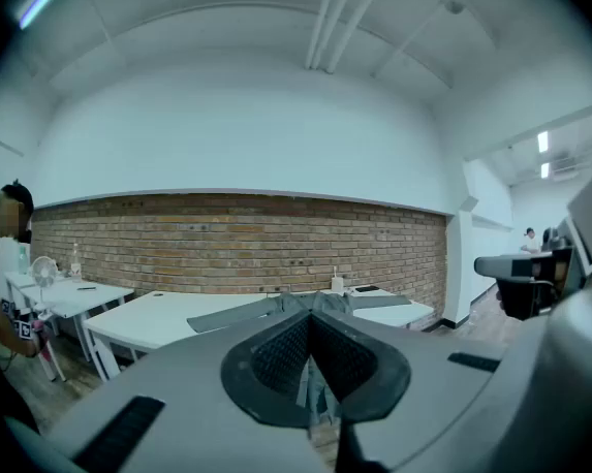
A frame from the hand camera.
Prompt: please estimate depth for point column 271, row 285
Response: Roughly 102.9 centimetres from the viewpoint.

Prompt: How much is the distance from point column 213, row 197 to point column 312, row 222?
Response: Looks like 71.6 centimetres.

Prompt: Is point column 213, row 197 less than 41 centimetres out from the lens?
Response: No

